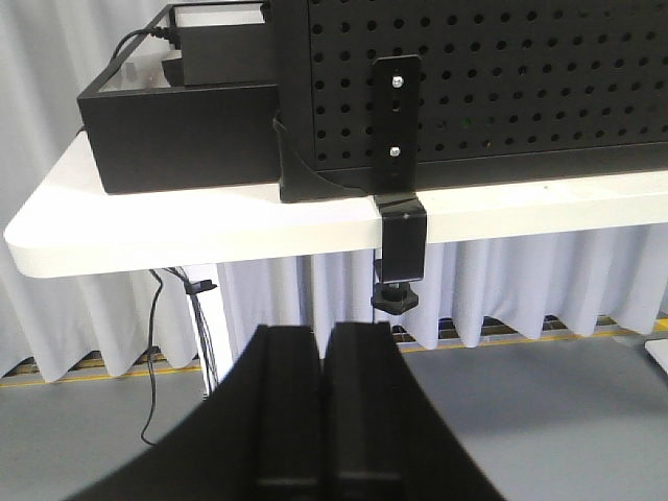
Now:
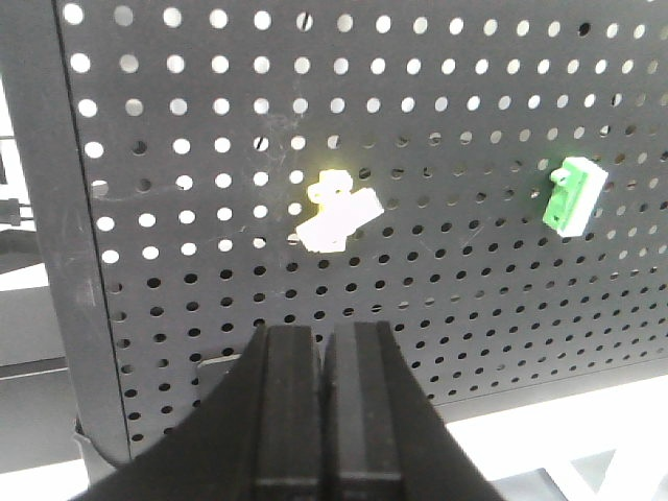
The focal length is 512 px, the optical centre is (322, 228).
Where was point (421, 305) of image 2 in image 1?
[575, 16]
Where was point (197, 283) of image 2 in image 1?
out of view
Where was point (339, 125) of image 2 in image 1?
out of view
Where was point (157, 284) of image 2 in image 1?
out of view
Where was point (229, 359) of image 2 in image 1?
[399, 53]
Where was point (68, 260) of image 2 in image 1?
out of view
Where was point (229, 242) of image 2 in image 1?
out of view
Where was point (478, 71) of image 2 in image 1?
out of view
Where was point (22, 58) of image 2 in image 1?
out of view
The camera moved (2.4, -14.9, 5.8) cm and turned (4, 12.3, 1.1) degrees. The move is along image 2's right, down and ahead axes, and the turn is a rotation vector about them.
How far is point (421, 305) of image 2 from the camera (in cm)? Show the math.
In image 1: (575, 16)
Lens distortion: small
Corrected for the turn = (575, 16) rotated by (-4, -12.3, -1.1) degrees = (442, 67)
Parallax in y = 67 − 305 = -238 px
Pixels from centre = 67 − 228 = -161 px
Depth = (focal length × move down − pixels from centre × move ahead) / parallax = (512 × (-14.9) − (-161) × 5.8) / (-238) = (-7628.8 − (-933.8)) / (-238) = -6695 / (-238) = 28.1 cm
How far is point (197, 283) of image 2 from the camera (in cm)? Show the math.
In image 1: out of view, so can't triangulate
Depth by eye ≈ 23.9 cm
